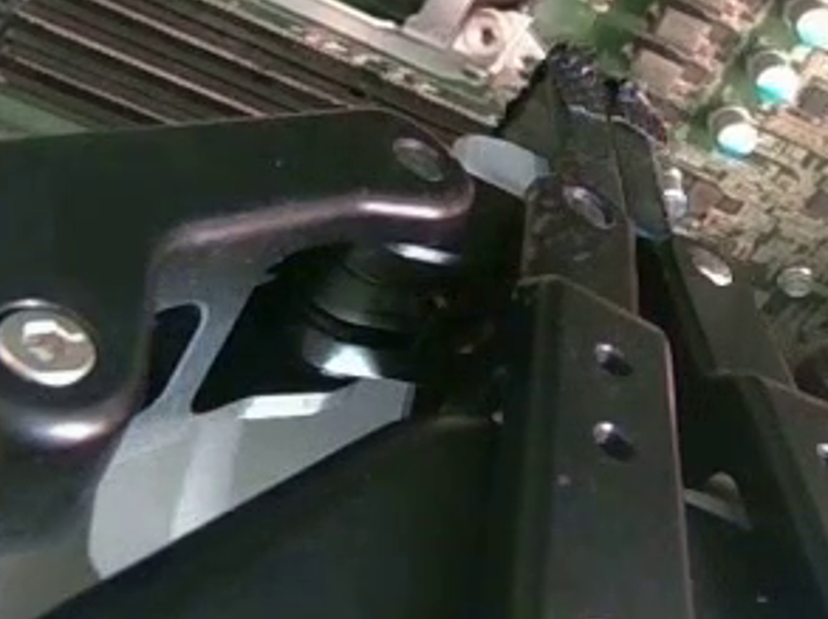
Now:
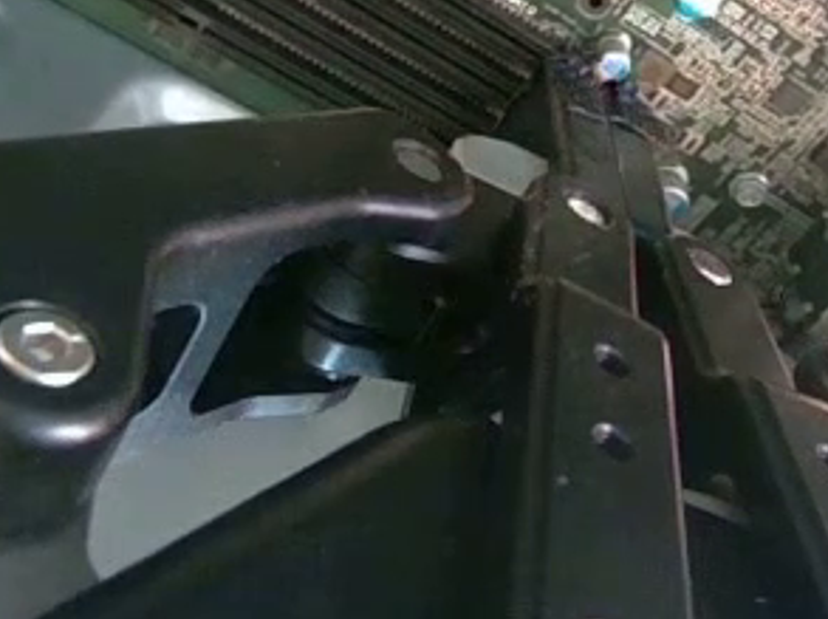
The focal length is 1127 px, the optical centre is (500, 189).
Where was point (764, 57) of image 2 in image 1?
[797, 174]
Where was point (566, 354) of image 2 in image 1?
on the gripper
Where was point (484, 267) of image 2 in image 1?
on the gripper
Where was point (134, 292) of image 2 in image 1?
on the gripper
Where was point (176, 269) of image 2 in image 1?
on the gripper
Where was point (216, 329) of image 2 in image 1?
on the gripper
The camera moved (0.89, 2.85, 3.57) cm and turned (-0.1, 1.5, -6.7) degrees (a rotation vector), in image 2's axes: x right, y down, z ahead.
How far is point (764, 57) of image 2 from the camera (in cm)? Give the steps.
Match in image 1: (797, 174)
Lens distortion: small
Corrected for the turn = (797, 174) rotated by (0.1, -1.5, 6.7) degrees = (766, 205)
Parallax in y = 205 - 57 = 148 px
Pixels from centre = 205 - 189 = 16 px
Depth = (focal length · move down - pixels from centre · move ahead) / parallax = (1127 · 2.85 - 16 · 3.57) / 148 = (3211.95 - 57.12) / 148 = 3154.83 / 148 = 21.3 cm
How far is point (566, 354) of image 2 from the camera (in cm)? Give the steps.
Match in image 1: it moves with the camera, so can't triangulate
Estimated depth ≈ 8.9 cm
